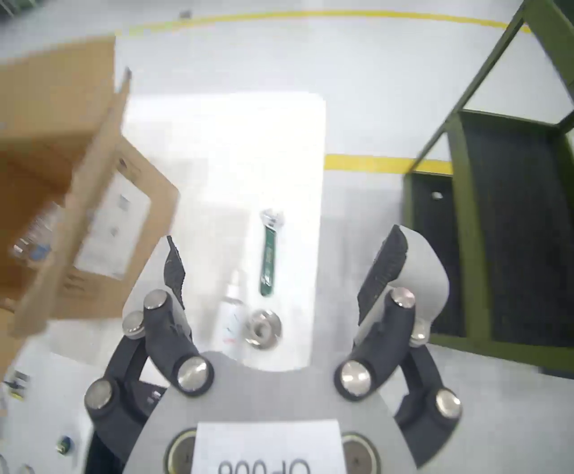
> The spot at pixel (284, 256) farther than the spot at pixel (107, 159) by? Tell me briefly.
Approximately 4.1 inches.
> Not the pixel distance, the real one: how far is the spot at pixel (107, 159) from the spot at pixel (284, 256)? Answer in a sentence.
The distance is about 10.7 inches.
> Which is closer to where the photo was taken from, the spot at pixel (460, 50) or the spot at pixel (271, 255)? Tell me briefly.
The spot at pixel (271, 255), I think.
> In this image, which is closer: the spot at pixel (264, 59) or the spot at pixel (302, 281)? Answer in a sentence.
The spot at pixel (302, 281) is nearer the lens.
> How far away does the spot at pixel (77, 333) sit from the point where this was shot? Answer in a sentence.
It's roughly 13.7 inches from the lens.
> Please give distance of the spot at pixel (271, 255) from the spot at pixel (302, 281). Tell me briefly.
About 2.5 inches, straight-line.
